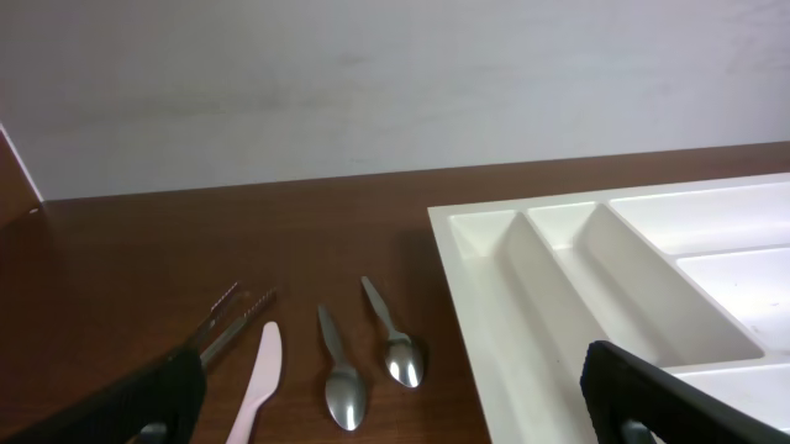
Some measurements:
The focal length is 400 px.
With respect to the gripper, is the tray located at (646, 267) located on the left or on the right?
right

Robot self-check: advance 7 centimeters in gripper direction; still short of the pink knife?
Yep

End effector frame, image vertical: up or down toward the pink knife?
down

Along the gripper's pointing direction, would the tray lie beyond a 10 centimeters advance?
Yep

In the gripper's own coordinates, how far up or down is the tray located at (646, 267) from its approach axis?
Down by 10.7 centimeters

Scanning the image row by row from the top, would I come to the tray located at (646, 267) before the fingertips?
Yep

